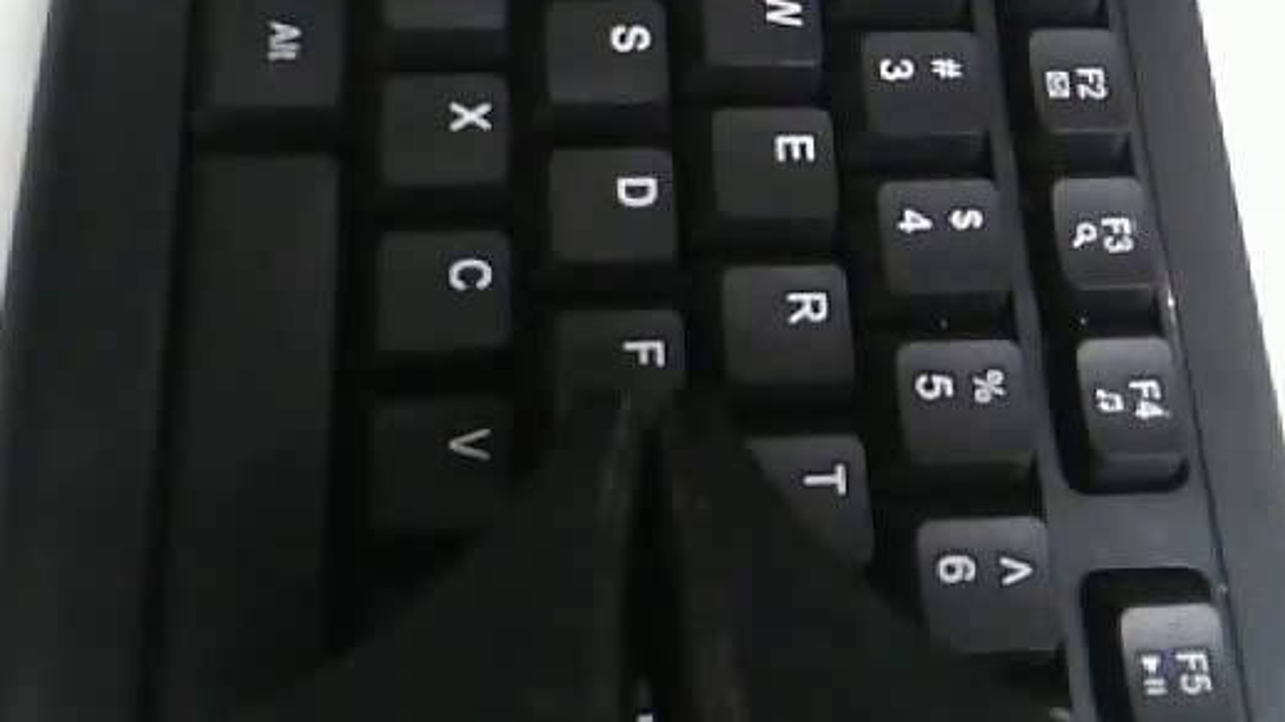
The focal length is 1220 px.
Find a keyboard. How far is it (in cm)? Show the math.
Pixel: (546, 28)
Edges: (16, 250), (1241, 250)
Span in pixels = 1241 - 16 = 1225 px
True span ≈ 14.1 cm
Depth = focal length * true span / span in pixels = 1220 * 14.1 / 1225 = 14.0 cm
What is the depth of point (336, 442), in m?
0.129
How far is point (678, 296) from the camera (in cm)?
13.7
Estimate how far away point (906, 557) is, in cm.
12.9
